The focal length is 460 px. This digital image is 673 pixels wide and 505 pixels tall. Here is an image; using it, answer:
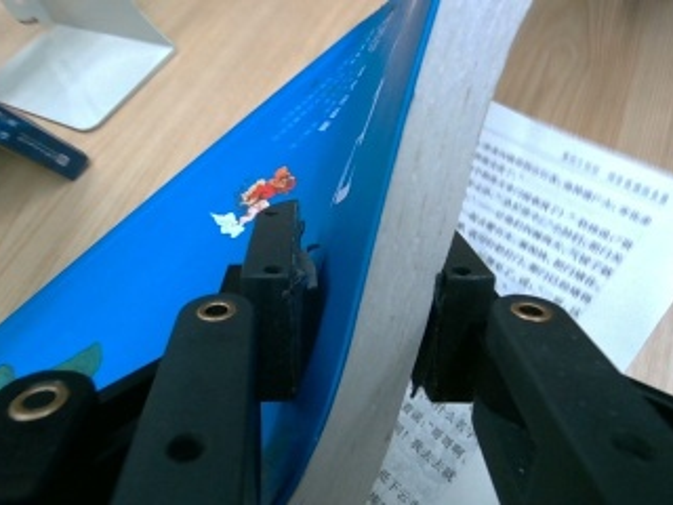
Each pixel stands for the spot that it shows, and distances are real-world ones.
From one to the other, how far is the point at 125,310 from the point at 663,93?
26.1cm

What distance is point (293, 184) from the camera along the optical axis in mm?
176

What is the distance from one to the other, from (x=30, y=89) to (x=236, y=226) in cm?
23.0

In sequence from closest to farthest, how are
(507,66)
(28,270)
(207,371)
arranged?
(207,371) < (28,270) < (507,66)

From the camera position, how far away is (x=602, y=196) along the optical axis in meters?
0.19

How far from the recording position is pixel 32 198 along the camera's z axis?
0.25m

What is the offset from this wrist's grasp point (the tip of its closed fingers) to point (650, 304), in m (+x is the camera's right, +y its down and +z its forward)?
(0.106, 0.016, 0.053)

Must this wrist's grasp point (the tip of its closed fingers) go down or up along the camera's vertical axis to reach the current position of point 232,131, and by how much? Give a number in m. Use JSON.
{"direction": "up", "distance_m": 0.056}

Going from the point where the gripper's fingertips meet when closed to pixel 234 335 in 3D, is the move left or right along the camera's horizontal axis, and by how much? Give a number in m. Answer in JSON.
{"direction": "left", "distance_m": 0.020}

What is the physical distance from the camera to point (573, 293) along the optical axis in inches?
6.73

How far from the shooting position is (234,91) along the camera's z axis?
10.60 inches

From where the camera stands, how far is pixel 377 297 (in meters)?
0.08

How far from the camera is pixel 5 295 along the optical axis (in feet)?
0.69

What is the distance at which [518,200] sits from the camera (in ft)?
0.64

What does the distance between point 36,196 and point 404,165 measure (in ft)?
0.80

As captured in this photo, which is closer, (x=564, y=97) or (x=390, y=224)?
(x=390, y=224)

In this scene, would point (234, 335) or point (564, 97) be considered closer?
point (234, 335)

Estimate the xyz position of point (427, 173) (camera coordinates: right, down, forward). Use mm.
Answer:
(16, -14, 81)

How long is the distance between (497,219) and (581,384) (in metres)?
0.14

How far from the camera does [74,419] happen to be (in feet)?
0.18

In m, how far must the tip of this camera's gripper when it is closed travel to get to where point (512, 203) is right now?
0.11

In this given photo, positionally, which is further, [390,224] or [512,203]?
[512,203]

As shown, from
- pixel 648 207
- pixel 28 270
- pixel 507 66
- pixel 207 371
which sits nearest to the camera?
pixel 207 371

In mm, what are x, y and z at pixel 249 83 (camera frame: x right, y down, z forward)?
(-52, -101, 271)

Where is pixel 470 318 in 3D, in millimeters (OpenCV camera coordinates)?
(24, 12, 83)

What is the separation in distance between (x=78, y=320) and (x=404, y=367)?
0.519 ft

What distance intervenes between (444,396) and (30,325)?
0.610 ft
